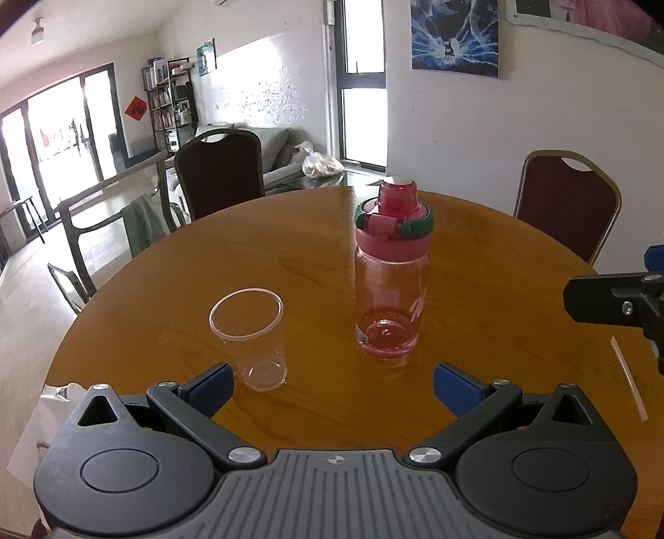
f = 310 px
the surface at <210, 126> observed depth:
277.3 cm
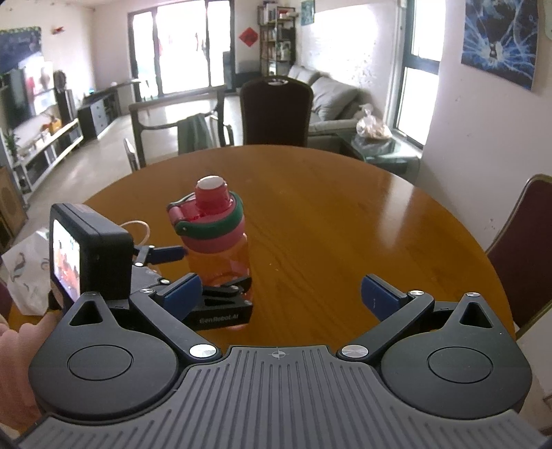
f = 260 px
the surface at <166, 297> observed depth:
9.6 cm
